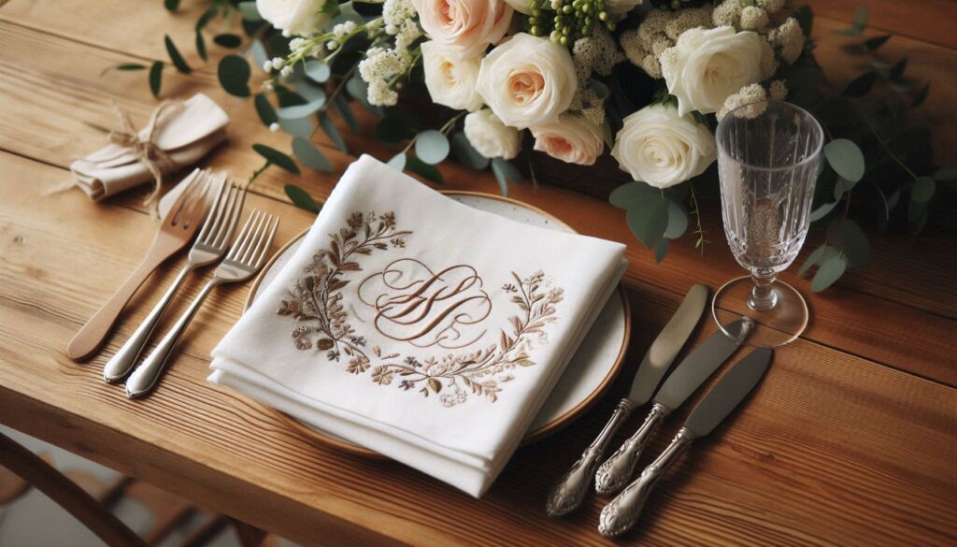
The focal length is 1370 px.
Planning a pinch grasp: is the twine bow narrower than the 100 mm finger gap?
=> yes
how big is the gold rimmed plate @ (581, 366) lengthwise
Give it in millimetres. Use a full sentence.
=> From one end to the other, the gold rimmed plate @ (581, 366) is roughly 255 mm.
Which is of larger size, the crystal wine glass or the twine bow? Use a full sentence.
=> Looking at the crystal wine glass and the twine bow, the one that is larger in reality is the crystal wine glass.
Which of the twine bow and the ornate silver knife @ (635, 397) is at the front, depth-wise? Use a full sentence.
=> Comparing the twine bow and the ornate silver knife @ (635, 397), the smaller distance from the camera belongs to the ornate silver knife.
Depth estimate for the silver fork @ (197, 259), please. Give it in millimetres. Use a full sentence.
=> The silver fork @ (197, 259) is at a depth of 1042 mm.
